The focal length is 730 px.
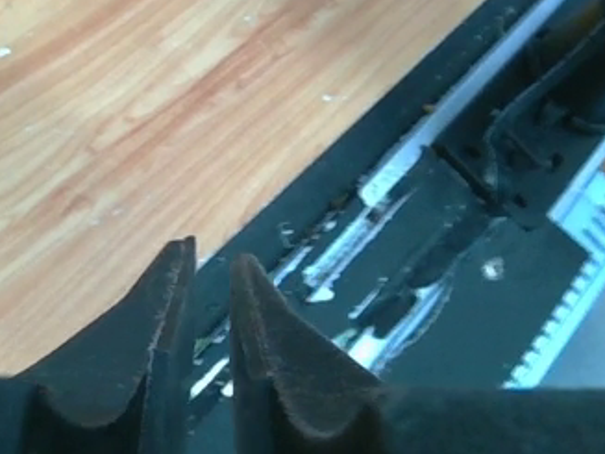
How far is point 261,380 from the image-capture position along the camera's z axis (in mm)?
83

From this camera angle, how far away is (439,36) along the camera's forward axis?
421 mm

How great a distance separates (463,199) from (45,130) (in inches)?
8.57

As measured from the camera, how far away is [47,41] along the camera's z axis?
1.086 feet

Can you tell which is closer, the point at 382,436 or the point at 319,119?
the point at 382,436

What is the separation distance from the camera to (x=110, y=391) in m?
0.076

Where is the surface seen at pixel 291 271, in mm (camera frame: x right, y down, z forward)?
(-6, 21, 348)

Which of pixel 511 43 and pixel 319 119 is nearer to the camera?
pixel 319 119

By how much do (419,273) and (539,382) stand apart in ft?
0.263

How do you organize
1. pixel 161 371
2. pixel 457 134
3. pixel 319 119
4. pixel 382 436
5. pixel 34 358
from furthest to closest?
pixel 457 134
pixel 319 119
pixel 34 358
pixel 161 371
pixel 382 436

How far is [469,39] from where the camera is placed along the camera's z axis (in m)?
0.431

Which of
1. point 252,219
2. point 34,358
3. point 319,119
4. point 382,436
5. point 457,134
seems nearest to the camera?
point 382,436

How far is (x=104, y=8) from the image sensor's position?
0.347 m

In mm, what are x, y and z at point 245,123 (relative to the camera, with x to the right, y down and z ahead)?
(-29, -52, 359)

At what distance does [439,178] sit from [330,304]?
3.79 inches

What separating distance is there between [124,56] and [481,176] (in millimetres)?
196

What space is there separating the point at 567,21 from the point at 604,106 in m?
0.050

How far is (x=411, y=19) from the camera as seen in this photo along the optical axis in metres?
0.417

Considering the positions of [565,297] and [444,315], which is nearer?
[444,315]

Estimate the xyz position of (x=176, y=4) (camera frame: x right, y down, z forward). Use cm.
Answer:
(-6.5, -11.5, 36.3)

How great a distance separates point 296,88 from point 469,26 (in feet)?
0.410

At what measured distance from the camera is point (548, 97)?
0.412m

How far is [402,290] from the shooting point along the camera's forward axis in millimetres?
366
